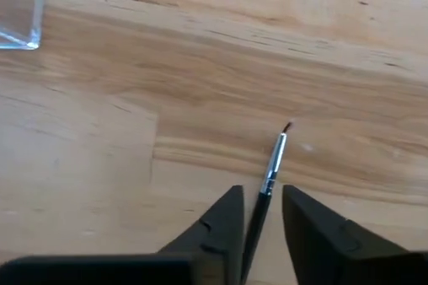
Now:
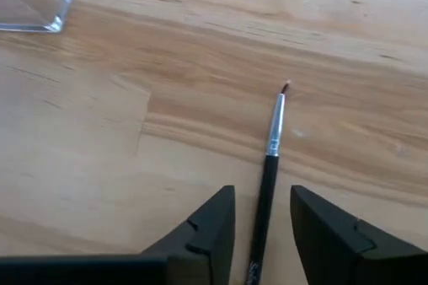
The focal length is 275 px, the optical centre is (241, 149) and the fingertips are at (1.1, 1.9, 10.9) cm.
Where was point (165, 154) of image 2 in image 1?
[180, 178]
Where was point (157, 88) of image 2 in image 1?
[164, 110]
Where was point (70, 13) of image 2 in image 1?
[44, 21]
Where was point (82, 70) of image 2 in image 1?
[74, 92]
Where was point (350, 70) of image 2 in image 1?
[357, 80]
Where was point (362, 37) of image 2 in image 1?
[369, 44]
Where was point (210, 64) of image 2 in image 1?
[217, 80]
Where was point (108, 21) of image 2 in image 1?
[94, 32]
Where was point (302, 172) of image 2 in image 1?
[306, 182]
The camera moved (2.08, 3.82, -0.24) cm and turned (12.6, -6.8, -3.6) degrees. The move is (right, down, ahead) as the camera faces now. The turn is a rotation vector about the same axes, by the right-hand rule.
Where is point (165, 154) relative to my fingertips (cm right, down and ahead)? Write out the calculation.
Same point in image 1: (180, 178)
Lens distortion: small
Without the rotation = (180, 178) rotated by (-12.6, 6.8, 3.6) degrees = (208, 237)
Shift in y = 237 − 154 = 83 px
Pixels from centre = 237 − 149 = 88 px
Depth = (focal length × move down − pixels from centre × move ahead) / shift = (275 × 3.82 − 88 × (-0.24)) / 83 = (1050.5 − (-21.12)) / 83 = 1071.62 / 83 = 12.9 cm
Right of the camera = (x − centre x) × depth / focal length = (165 − 241) × 12.9 / 275 = -3.6 cm
Down from the camera = (y − centre y) × depth / focal length = (154 − 149) × 12.9 / 275 = 0.2 cm
Offset = (right, down, depth) − fingertips = (-3.6, 0.2, 12.9) − (1.1, 1.9, 10.9) = (-4.7, -1.7, 2.0) cm
Between the fingers? no
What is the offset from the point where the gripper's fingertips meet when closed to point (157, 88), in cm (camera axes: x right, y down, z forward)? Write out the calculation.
Same point in image 1: (164, 110)
Lens distortion: small
Without the rotation = (164, 110) rotated by (-12.6, 6.8, 3.6) degrees = (199, 167)
Shift in y = 167 − 88 = 79 px
Pixels from centre = 167 − 149 = 18 px
Depth = (focal length × move down − pixels from centre × move ahead) / shift = (275 × 3.82 − 18 × (-0.24)) / 79 = (1050.5 − (-4.32)) / 79 = 1054.82 / 79 = 13.4 cm
Right of the camera = (x − centre x) × depth / focal length = (157 − 241) × 13.4 / 275 = -4.1 cm
Down from the camera = (y − centre y) × depth / focal length = (88 − 149) × 13.4 / 275 = -3.0 cm
Offset = (right, down, depth) − fingertips = (-4.1, -3.0, 13.4) − (1.1, 1.9, 10.9) = (-5.2, -4.9, 2.5) cm
Between the fingers? no
